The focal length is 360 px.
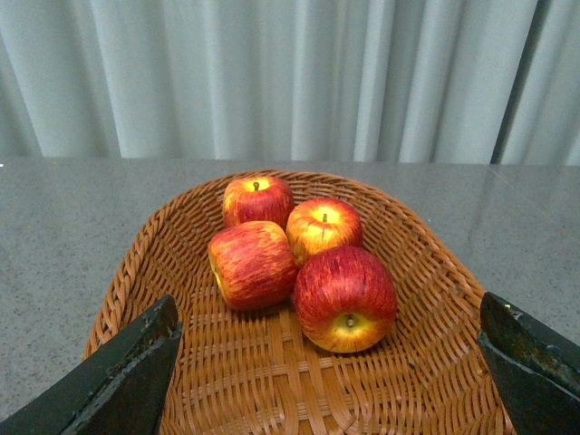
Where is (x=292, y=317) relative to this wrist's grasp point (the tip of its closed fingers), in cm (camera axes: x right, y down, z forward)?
(-0.7, 5.4, 18.6)

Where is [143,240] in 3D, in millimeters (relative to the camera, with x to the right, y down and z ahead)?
(-115, 14, 285)

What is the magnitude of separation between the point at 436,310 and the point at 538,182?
437mm

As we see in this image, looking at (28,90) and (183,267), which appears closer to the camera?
(183,267)

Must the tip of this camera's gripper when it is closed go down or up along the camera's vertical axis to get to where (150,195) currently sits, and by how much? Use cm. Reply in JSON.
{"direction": "up", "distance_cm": 6.0}

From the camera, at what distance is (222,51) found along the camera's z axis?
54.7 cm

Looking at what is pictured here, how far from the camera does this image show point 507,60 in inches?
21.04

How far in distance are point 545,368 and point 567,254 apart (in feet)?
1.306

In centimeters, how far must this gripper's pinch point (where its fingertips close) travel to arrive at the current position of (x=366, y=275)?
13.2

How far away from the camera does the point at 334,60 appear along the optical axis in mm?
579

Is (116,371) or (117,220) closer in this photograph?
(116,371)

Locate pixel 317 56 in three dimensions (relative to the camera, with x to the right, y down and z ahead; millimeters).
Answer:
(44, -259, 561)

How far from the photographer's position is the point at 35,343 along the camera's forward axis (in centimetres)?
27.6

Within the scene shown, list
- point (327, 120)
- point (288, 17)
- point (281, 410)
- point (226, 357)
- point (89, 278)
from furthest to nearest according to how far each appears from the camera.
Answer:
point (327, 120), point (288, 17), point (89, 278), point (226, 357), point (281, 410)

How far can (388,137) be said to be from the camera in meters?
0.636

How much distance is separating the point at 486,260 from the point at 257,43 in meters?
0.456

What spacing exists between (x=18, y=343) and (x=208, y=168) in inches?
14.94

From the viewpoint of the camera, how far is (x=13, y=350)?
0.885ft

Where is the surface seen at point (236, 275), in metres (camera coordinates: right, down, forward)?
(-0.037, 0.038, 0.257)

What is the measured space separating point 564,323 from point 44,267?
1.570ft

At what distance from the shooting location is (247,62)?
57.5 cm

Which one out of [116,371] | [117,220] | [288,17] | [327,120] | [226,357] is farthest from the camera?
[327,120]

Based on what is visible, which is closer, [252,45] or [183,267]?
[183,267]

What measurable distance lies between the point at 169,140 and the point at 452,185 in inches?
18.84

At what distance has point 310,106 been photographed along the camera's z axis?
23.42 inches

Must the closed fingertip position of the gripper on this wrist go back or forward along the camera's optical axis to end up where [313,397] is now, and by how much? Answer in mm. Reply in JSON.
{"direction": "forward", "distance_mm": 126}

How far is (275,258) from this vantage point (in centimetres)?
26.4
